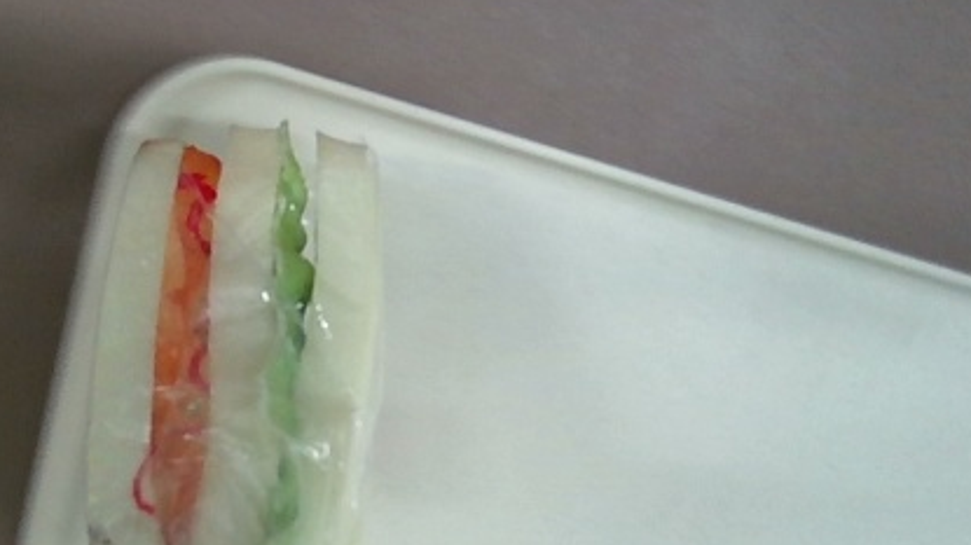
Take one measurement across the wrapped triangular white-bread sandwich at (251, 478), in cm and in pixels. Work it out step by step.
Actual span ≈ 4.4 cm
Opposite edges: (85, 462), (360, 489)
Span in pixels = √((360 - 85)² + (489 - 462)²) = 276 px
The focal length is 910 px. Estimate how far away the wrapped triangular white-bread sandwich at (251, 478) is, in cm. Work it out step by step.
Depth = focal length · actual span / span in pixels = 910 · 4.4 / 276 = 14.5 cm
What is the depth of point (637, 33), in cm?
24.1
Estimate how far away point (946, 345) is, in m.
0.268
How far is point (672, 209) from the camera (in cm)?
25.3
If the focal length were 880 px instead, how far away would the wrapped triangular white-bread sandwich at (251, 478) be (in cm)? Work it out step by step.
Depth = focal length · actual span / span in pixels = 880 · 4.4 / 276 = 14.0 cm
